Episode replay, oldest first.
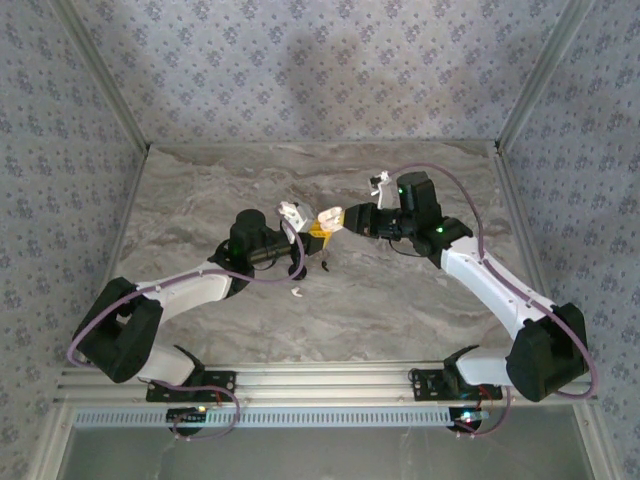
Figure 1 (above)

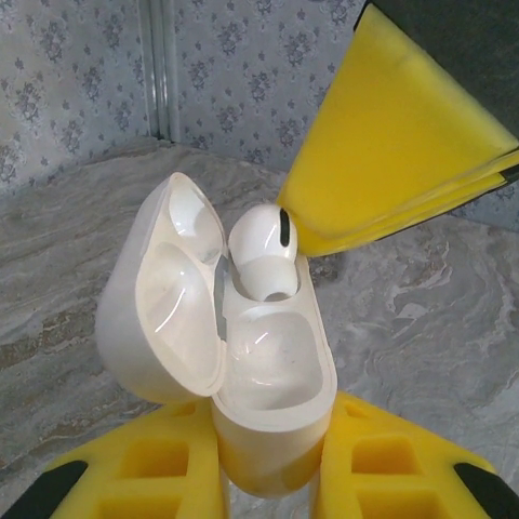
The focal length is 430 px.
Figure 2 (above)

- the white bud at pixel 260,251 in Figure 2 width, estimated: 0.6 inches.
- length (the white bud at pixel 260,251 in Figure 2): 0.8 inches.
